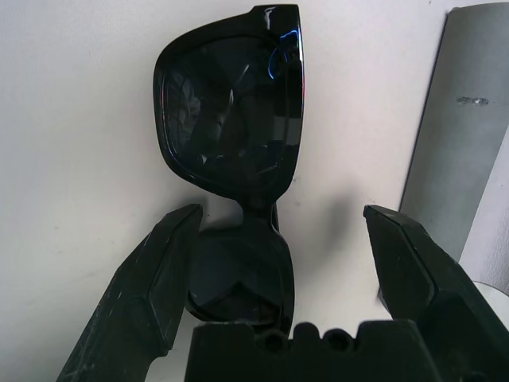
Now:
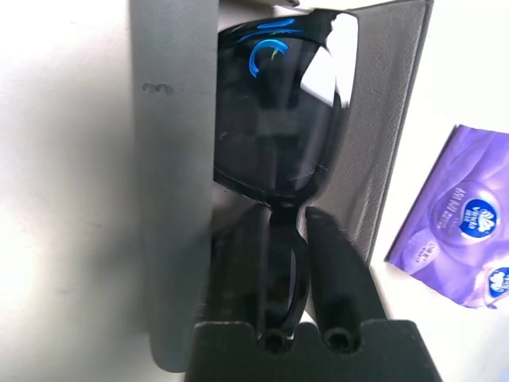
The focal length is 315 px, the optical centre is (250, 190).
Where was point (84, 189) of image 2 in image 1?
[381, 169]
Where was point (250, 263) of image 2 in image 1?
on the gripper
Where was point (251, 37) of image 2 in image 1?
moved
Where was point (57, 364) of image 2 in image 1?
[323, 299]
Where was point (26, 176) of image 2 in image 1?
[353, 156]
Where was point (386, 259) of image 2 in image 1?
out of view
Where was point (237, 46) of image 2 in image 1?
moved
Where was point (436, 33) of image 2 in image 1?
out of view
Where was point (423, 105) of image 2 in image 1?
out of view
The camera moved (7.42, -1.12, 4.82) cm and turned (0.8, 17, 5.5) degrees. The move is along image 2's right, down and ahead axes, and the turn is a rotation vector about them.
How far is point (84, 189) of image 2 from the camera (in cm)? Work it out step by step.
Match in image 1: (381, 169)
Lens distortion: small
With the camera's turn undone = (381, 169) rotated by (-0.8, -17, -5.5) degrees = (279, 168)
Disparity in x = 279 - 84 = 195 px
Pixels from centre = 279 - 250 = 29 px
Depth = (focal length × move right - pixels from centre × move ahead) / disparity = (315 × 7.42 - 29 × 4.82) / 195 = (2337.3 - 139.78) / 195 = 2197.52 / 195 = 11.3 cm
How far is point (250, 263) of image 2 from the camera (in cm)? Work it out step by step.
Match in image 1: it moves with the camera, so can't triangulate
Estimated depth ≈ 9.1 cm
